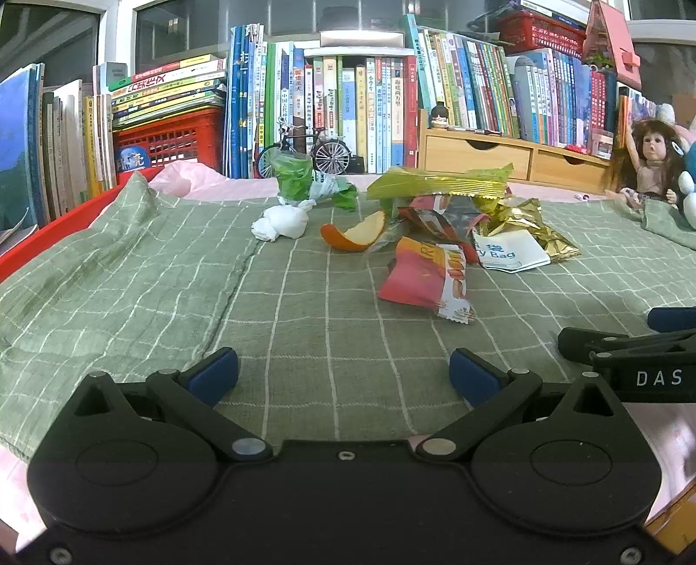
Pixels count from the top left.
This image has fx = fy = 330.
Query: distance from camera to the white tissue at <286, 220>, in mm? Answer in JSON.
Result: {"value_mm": 271}
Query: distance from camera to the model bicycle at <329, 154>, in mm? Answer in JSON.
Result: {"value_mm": 568}
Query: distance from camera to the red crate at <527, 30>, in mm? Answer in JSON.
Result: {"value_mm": 480}
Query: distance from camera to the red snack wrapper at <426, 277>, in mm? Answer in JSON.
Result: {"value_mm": 190}
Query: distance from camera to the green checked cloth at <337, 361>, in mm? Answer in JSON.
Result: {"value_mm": 156}
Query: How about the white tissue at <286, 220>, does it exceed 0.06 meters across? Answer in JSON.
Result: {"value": false}
